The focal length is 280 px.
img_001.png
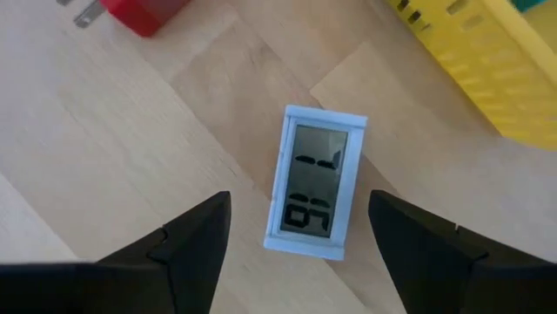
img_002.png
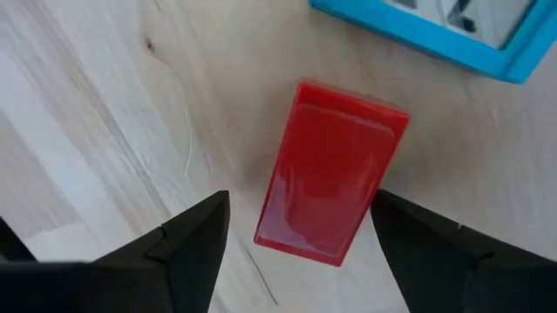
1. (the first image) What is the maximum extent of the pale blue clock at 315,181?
about 61 mm
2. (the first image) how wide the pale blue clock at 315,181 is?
about 34 mm
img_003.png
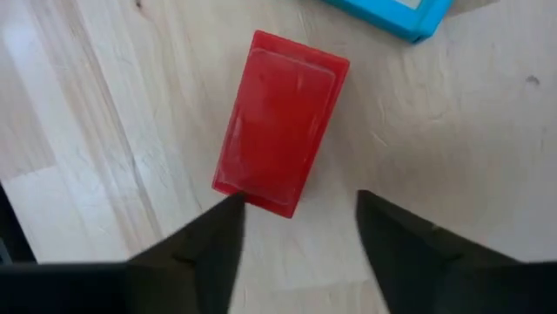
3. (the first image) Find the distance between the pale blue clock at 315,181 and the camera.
about 122 mm
